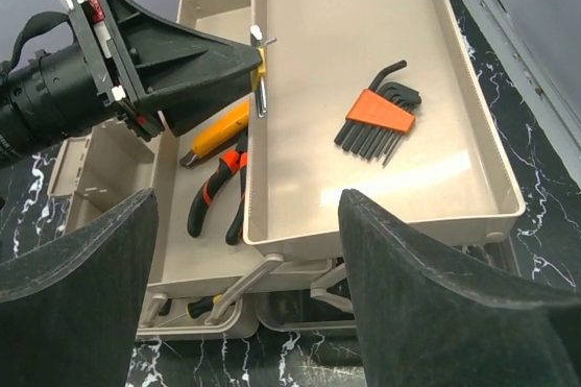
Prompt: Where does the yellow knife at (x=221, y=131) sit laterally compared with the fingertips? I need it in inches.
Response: 0.8 inches to the left

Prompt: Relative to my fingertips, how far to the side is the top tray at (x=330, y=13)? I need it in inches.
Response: 3.5 inches to the right

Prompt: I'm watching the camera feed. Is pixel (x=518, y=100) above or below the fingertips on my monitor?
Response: Above

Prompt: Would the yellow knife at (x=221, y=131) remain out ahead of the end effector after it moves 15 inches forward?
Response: No

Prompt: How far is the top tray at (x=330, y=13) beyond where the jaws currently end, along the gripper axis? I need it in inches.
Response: 11.8 inches

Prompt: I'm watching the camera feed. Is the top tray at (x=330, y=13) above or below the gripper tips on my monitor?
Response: Above

